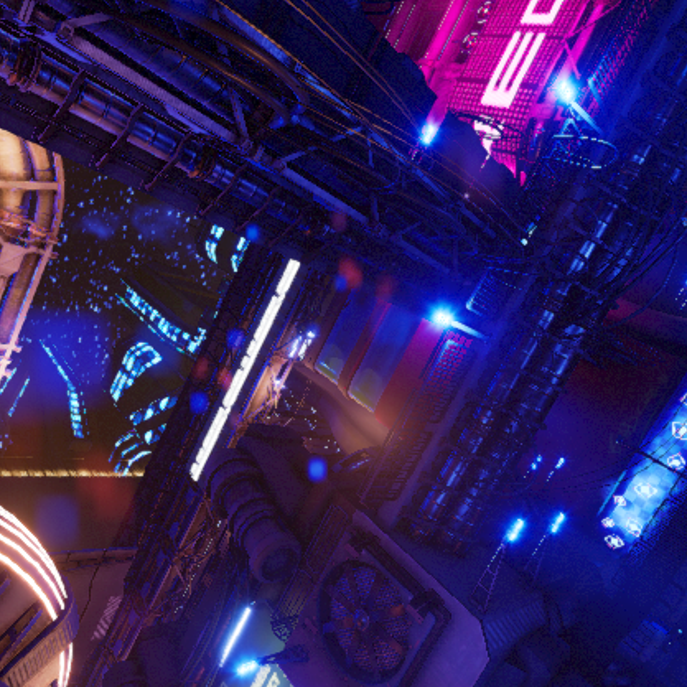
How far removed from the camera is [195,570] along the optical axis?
60.5 metres

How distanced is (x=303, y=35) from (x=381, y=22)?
40385mm

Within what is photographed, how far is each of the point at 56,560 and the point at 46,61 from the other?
10.9 m

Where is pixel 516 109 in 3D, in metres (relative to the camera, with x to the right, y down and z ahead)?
(10.04, -14.03, 32.82)

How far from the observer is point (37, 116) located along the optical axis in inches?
462

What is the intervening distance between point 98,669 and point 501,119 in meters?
71.7

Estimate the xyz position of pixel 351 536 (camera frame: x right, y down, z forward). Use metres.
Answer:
(0.14, 6.90, 19.24)

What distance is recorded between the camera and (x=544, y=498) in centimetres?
3657

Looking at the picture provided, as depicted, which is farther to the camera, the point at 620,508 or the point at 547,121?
the point at 620,508

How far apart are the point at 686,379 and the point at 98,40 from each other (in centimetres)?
3426

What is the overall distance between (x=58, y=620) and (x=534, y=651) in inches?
683

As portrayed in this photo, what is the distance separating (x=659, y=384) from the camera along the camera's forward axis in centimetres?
3414

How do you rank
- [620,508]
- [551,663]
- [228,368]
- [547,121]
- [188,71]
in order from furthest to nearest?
[228,368]
[620,508]
[547,121]
[551,663]
[188,71]

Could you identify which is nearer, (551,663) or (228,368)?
(551,663)

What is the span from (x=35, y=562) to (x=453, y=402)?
15.6 m

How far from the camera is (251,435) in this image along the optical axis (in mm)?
35085

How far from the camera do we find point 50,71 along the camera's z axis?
10.9m

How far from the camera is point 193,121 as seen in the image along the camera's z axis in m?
10.2

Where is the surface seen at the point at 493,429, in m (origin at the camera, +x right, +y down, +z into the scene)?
(5.24, 3.07, 19.96)

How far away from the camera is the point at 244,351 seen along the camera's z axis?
176 feet

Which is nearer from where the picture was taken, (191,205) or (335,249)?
(191,205)

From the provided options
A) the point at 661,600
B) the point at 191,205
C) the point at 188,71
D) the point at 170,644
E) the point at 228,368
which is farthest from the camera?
the point at 228,368

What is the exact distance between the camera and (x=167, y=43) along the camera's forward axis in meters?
8.12
